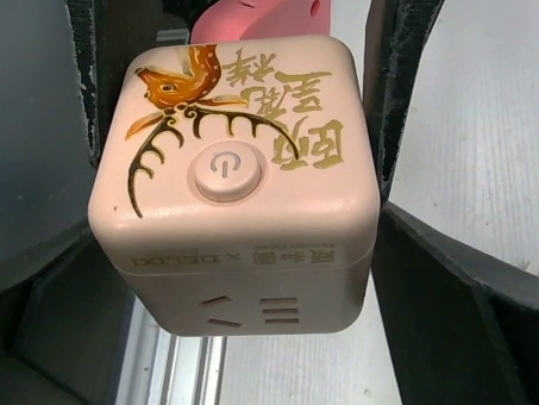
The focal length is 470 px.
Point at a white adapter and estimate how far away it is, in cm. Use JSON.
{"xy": [234, 209], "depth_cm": 8.4}
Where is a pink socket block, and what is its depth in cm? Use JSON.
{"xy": [284, 1], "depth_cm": 14.0}
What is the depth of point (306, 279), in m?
0.095
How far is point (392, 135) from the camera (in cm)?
10.3
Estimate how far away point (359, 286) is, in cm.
10.2
